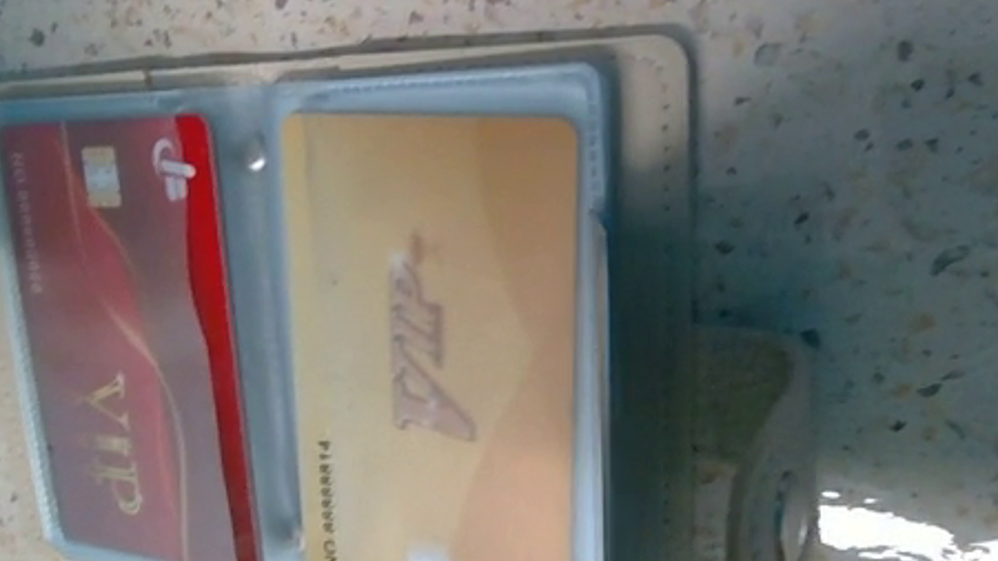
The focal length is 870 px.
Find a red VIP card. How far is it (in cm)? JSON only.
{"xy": [114, 200], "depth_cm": 15.7}
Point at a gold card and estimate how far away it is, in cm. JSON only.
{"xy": [433, 225], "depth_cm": 13.4}
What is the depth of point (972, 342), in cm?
11.6
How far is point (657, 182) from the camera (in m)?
0.128
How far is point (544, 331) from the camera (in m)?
0.130
